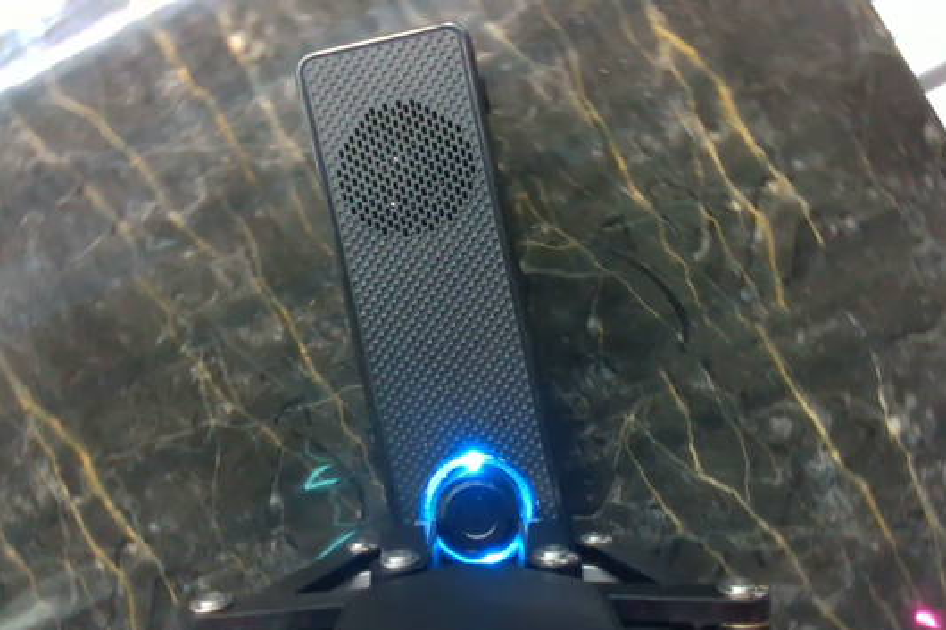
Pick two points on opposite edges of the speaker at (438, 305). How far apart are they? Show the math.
Physical span: about 12.1 cm
Opposite edges: (381, 37), (470, 453)
Span in the image = sqrt((470 - 381)^2 + (453 - 37)^2) = 425 px
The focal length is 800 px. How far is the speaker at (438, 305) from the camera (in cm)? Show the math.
Depth = focal length * physical span / span in the image = 800 * 12.1 / 425 = 22.8 cm
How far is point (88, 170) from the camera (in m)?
0.324
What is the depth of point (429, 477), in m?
0.232
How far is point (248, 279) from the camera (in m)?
0.322
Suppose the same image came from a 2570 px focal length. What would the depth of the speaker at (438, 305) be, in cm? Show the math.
Depth = focal length * physical span / span in the image = 2570 * 12.1 / 425 = 73.2 cm
